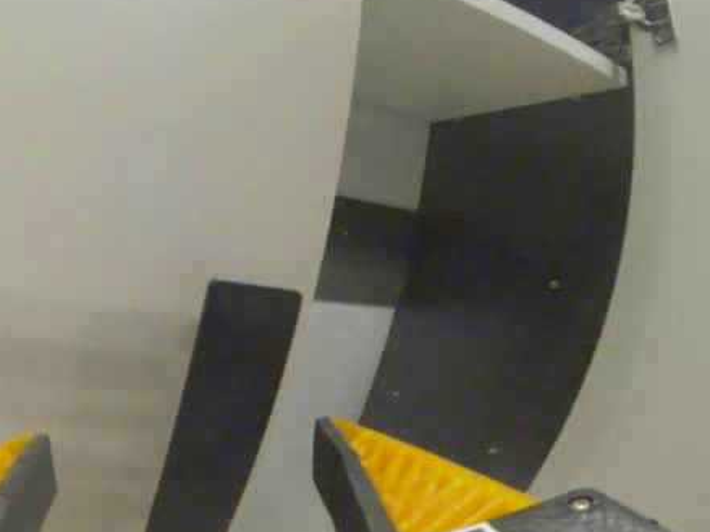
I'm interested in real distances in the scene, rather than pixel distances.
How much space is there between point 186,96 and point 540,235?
315 millimetres

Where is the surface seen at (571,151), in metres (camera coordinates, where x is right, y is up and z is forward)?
(0.173, 0.087, 0.369)

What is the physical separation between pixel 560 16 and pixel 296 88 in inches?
11.96

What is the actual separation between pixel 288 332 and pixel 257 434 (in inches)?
1.63

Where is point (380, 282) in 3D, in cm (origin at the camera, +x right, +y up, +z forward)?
(2.7, -1.9, 52.2)

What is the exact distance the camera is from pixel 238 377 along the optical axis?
0.496 feet

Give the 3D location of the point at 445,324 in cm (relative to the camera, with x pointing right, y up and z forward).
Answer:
(8.6, -6.2, 47.7)

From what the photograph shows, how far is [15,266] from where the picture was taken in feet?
0.47

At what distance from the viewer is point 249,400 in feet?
0.51

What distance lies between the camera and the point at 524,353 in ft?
1.31

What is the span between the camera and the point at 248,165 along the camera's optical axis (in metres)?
0.18

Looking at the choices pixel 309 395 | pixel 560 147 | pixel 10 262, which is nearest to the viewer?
pixel 10 262

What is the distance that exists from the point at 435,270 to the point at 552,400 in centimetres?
18.7

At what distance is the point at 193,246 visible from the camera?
0.559 ft

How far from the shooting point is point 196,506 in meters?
0.16

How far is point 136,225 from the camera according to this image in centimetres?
15.9

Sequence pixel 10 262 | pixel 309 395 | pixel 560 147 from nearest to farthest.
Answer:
pixel 10 262, pixel 560 147, pixel 309 395

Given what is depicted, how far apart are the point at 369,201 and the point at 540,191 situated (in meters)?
0.17

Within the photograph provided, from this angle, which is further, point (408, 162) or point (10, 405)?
point (408, 162)

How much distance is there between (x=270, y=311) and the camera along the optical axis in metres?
0.15

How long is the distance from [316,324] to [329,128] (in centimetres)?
33.5

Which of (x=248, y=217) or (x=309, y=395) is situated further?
(x=309, y=395)
